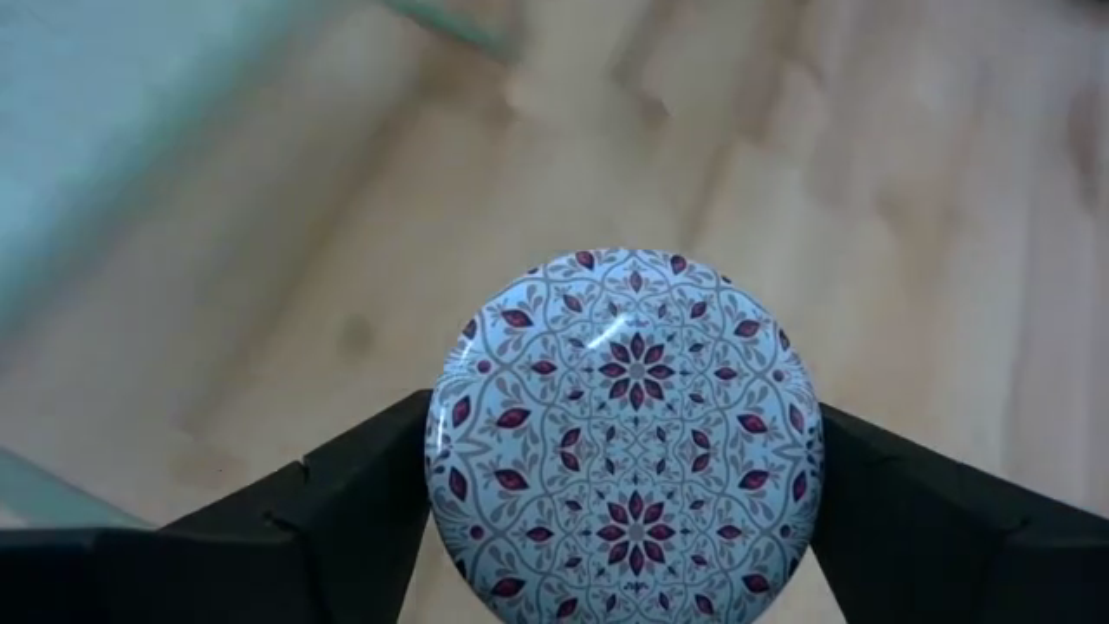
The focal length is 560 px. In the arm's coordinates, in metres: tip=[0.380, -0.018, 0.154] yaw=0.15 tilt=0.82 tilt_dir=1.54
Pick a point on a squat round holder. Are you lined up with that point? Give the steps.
Squat round holder: pixel (626, 425)
Spot straight below the gripper: (611, 415)
Offset right in the image: about -0.005 m (measured parallel to the ground, though from here the point appears right of the landing spot)
Offset up in the image: about -0.009 m
Image right, in the arm's axes = (cos(yaw), sin(yaw)) = (cos(0.15), sin(0.15)) = (0.989, 0.149)
Image up, in the arm's axes = (-sin(yaw), cos(yaw)) = (-0.149, 0.989)
Move = offset right * image right + offset up * image up = -0.005 * (0.989, 0.149) + (-0.009) * (-0.149, 0.989) = (-0.004, -0.010) m
Target = tip + move = (0.380, -0.018) + (-0.004, -0.010) = (0.376, -0.028) m
Length of the move = sqrt((-0.004)^2 + (-0.010)^2) = 0.011 m
Lined up (within 0.02 m)? 0.011 < 0.02, so yes
